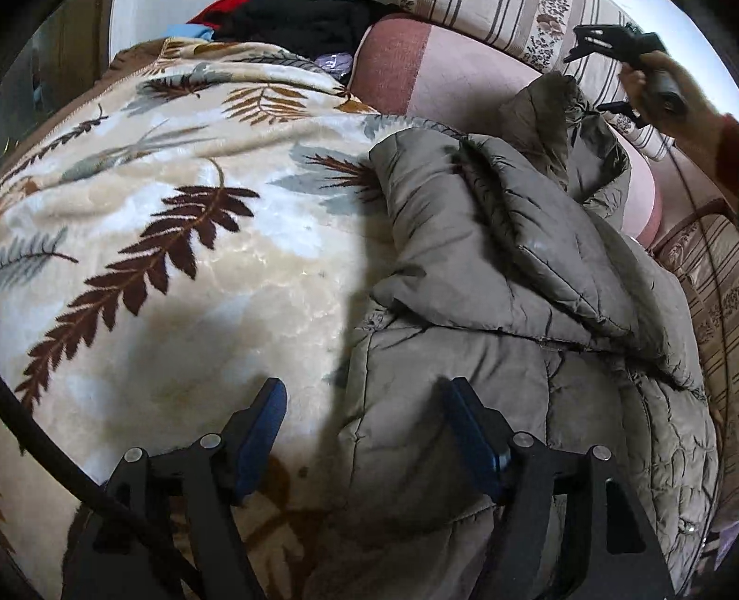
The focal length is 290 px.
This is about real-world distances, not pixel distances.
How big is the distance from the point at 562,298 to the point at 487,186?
0.073m

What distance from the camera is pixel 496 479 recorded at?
60 mm

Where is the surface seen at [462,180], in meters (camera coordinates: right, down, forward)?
(0.056, -0.072, 0.157)

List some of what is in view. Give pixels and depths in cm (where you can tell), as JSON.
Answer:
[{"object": "black cable", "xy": [65, 467]}, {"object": "olive-grey quilted puffer jacket", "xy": [510, 274], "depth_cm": 12.6}]

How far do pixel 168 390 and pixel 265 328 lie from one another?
58mm

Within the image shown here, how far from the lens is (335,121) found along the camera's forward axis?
0.261 metres

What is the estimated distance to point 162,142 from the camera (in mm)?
200

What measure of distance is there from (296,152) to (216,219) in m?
0.116

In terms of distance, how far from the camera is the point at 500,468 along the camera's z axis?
0.202 ft

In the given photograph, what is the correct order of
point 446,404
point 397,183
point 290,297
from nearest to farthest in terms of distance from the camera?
point 446,404 < point 290,297 < point 397,183

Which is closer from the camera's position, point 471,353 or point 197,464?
point 197,464

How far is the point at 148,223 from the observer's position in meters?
0.137

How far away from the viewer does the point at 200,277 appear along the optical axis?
13.5 cm

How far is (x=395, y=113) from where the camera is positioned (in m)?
0.395

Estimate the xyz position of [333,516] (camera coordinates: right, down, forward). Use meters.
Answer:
(-0.015, 0.089, 0.093)

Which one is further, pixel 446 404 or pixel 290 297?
pixel 290 297

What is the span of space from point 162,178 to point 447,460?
23.6cm

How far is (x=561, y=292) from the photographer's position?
117mm
